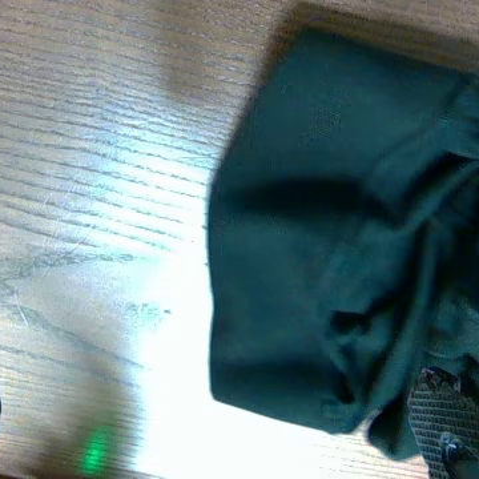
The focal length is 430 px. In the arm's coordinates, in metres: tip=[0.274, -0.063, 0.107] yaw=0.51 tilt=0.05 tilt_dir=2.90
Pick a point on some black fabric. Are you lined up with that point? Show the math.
Black fabric: pixel (410, 205)
Spot straight below the gripper: (212, 210)
Gap right in the image: about 0.089 m
Gap up in the image: about 0.006 m
Image right, in the arm's axes = (cos(yaw), sin(yaw)) = (cos(0.51), sin(0.51)) = (0.873, 0.488)
Image up, in the arm's axes = (-sin(yaw), cos(yaw)) = (-0.488, 0.873)
Move = gap right * image right + gap up * image up = 0.089 * (0.873, 0.488) + 0.006 * (-0.488, 0.873) = (0.075, 0.049) m
New position = tip + move = (0.274, -0.063) + (0.075, 0.049) = (0.349, -0.014) m
Distance to move = sqrt(0.075^2 + 0.049^2) = 0.090 m
Lined up (within 0.02 m)? 0.090 >= 0.02, so no
